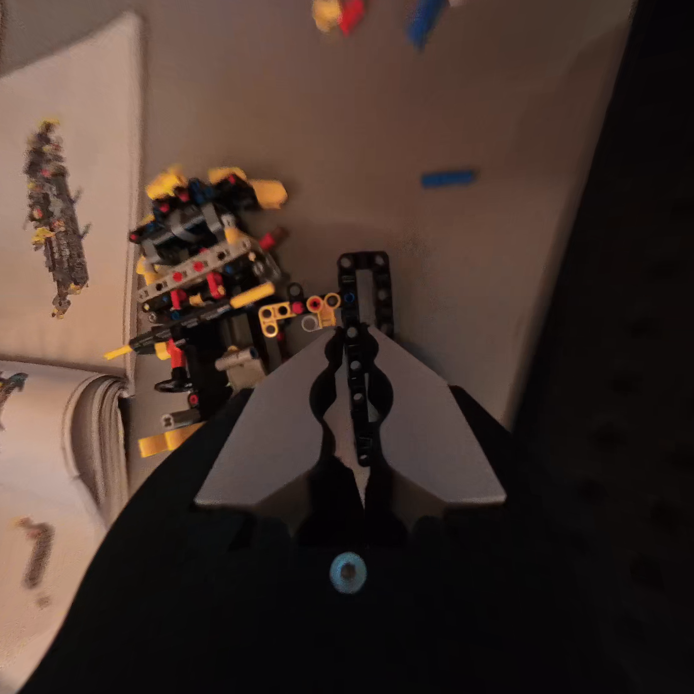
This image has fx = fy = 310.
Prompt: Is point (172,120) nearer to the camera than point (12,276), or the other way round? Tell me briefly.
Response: Of point (12,276) and point (172,120), the shallower in depth is point (172,120).

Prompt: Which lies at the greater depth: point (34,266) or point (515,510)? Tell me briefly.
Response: Of the two, point (34,266) and point (515,510), the farther is point (34,266).

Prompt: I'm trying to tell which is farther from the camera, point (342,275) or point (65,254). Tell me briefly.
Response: Between point (342,275) and point (65,254), the object deeper in the scene is point (65,254).

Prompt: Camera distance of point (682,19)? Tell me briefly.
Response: Relative to the camera, point (682,19) sits at a depth of 113 mm.

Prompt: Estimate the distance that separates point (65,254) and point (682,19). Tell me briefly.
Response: A straight line from point (65,254) to point (682,19) would be 378 mm long.

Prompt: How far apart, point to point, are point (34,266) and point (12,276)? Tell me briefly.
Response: The 3D distance between point (34,266) and point (12,276) comes to 31 mm.

